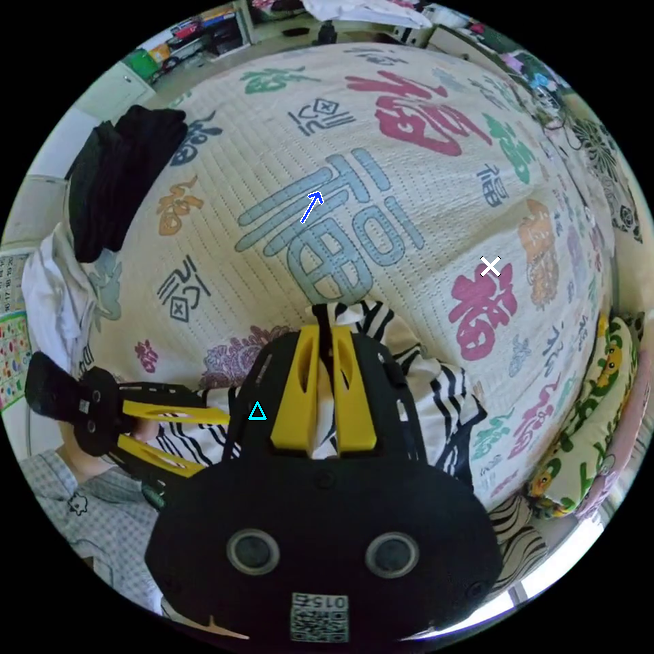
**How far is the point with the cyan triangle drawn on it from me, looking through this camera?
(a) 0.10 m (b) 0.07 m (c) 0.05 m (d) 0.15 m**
(b)

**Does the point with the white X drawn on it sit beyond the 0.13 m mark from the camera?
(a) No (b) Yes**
(b)

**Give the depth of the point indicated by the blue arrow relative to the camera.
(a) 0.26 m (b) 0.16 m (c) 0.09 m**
(b)

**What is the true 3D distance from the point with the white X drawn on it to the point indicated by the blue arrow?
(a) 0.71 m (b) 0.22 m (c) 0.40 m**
(b)

